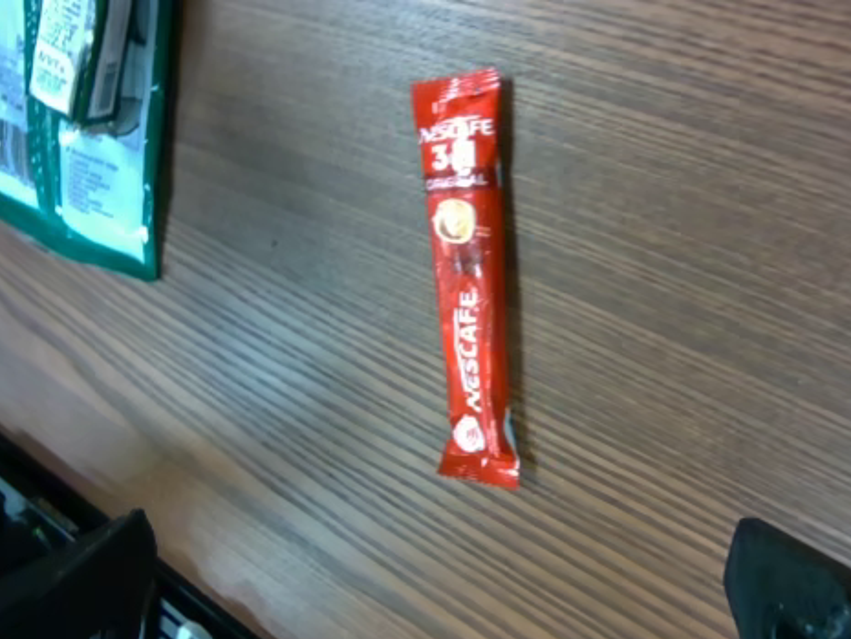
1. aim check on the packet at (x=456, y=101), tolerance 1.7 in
No.
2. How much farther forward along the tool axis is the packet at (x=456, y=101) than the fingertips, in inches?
5.9 in.
